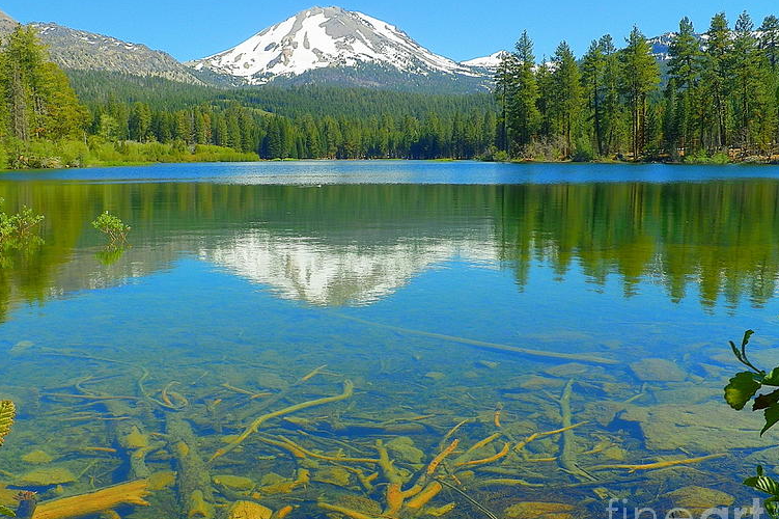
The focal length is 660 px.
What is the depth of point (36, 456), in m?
5.70
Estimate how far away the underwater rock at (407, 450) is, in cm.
576.2
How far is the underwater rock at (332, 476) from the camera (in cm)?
532.4
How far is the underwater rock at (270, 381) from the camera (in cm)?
757.8
